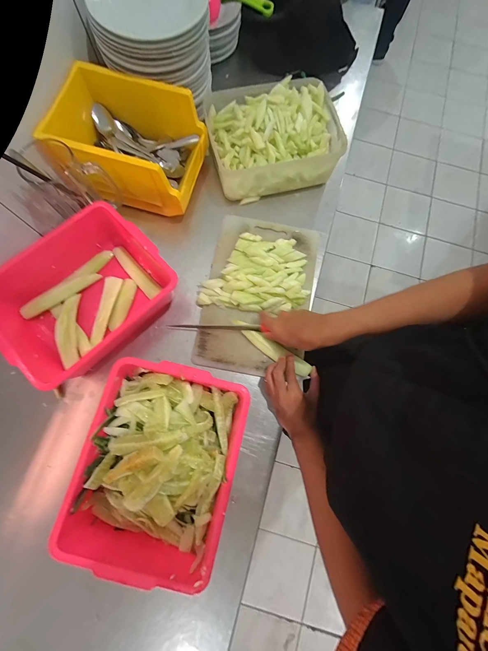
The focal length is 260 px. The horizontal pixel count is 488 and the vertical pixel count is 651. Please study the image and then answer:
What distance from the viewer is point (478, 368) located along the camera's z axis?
0.222 metres

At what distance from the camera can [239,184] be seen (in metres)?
0.597

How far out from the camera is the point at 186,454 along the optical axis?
0.411 meters

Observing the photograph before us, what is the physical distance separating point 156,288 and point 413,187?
6.580 feet

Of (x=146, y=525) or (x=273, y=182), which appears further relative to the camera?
(x=273, y=182)

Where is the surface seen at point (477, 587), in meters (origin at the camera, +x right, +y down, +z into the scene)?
(0.139, 0.155, 0.154)

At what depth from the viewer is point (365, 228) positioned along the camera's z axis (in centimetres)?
167.0

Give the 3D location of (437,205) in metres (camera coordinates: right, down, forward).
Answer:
(1.305, -0.813, 1.752)

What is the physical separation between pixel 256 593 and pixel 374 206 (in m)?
2.224

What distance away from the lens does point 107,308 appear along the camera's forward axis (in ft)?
1.775

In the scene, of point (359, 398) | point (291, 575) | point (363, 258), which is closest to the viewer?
point (359, 398)

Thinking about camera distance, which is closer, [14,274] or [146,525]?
[146,525]

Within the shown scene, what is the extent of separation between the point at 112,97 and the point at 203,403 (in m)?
0.674

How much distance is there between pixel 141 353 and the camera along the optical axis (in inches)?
21.04

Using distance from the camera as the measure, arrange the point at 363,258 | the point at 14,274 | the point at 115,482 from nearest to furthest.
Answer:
the point at 115,482 → the point at 14,274 → the point at 363,258

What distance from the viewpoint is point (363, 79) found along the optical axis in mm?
769

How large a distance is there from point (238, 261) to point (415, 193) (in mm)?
1843

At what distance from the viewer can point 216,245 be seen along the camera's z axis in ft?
1.957

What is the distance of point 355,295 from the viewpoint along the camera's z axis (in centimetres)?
156.9

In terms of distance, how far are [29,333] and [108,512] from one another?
360mm

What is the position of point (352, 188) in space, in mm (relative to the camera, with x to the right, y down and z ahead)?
(708, -896, 1692)

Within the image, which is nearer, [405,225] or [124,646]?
[124,646]

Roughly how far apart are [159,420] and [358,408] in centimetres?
30.1
